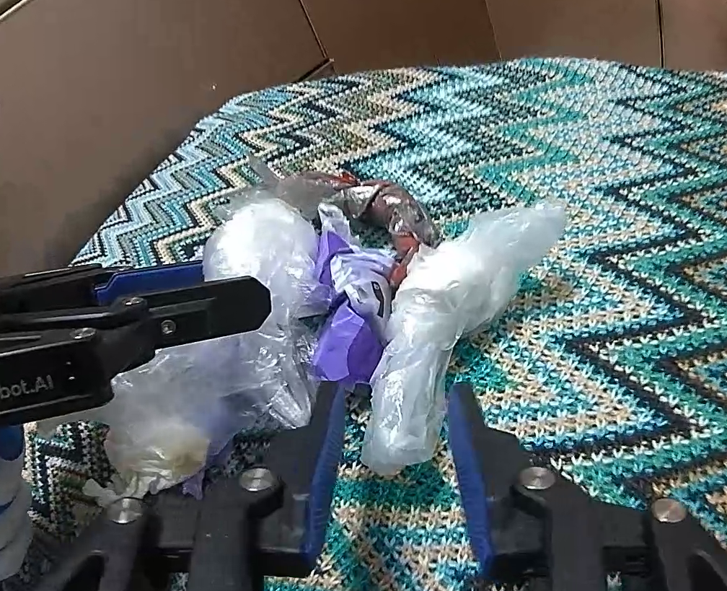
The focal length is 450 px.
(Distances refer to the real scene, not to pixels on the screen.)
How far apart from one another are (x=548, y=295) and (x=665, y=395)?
2.34 inches

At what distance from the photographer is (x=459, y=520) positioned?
0.121m

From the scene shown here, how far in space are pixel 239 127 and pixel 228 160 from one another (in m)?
0.044

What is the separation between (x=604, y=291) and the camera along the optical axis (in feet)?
0.490

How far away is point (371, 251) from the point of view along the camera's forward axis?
166 mm

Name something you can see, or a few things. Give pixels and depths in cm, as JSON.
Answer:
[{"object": "purple wrapper", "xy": [347, 328], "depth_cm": 15.2}]

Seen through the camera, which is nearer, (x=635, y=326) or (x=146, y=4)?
(x=635, y=326)

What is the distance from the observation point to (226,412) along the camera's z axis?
0.158 m

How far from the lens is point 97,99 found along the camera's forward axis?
39.4cm

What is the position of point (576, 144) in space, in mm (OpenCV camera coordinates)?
(112, -80, 207)

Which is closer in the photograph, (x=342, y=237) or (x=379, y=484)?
(x=379, y=484)

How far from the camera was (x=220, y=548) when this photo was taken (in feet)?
0.200

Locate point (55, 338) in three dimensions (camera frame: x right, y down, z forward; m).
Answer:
(-0.075, 0.011, 0.088)

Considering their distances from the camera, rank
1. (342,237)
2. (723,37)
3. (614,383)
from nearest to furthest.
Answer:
(614,383), (342,237), (723,37)

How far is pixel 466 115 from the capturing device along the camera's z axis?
0.854ft

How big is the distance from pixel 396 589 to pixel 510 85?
0.290 metres

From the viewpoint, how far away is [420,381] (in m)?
0.134

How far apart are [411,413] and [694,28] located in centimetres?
108.7
